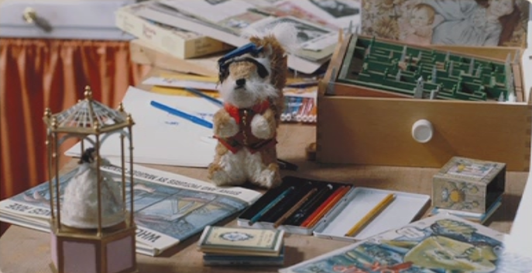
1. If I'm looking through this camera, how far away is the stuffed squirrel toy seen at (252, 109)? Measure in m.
1.93 m
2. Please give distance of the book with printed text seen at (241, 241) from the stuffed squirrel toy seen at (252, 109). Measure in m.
0.26 m
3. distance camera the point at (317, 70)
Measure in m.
2.48 m
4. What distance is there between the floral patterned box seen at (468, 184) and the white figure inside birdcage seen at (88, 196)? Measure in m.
0.51 m
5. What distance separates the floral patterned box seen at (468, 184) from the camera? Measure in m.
1.86 m
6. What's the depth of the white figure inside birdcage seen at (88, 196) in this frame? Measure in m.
1.66 m
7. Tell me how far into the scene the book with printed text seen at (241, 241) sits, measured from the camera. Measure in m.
1.72 m
